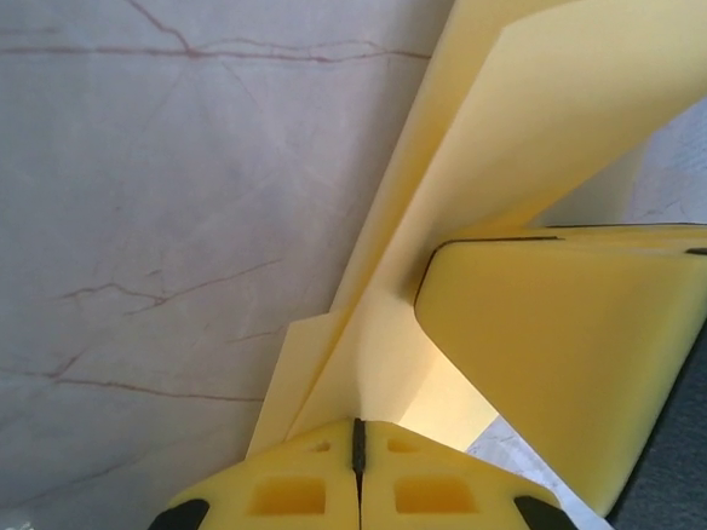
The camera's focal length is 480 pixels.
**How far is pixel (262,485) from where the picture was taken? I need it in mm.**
Maybe 68 millimeters.

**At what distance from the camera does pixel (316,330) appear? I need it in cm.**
Roughly 7.7 centimeters from the viewpoint.

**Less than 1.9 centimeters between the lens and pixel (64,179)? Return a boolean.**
False

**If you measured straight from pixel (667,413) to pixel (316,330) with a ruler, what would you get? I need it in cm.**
Straight line: 4.9 centimeters.

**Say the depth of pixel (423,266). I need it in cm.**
Somewhere near 8.6 centimeters.

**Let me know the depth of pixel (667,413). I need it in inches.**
2.1 inches.

